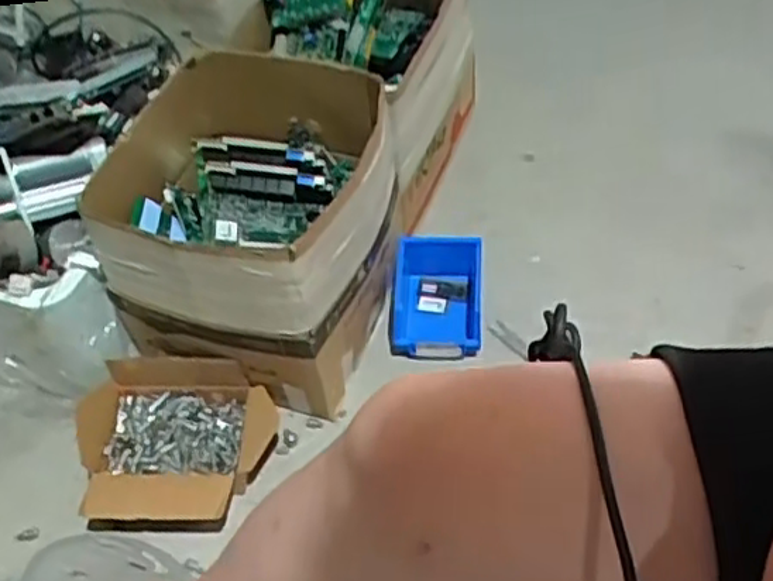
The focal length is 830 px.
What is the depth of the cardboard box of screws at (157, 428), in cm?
89.8
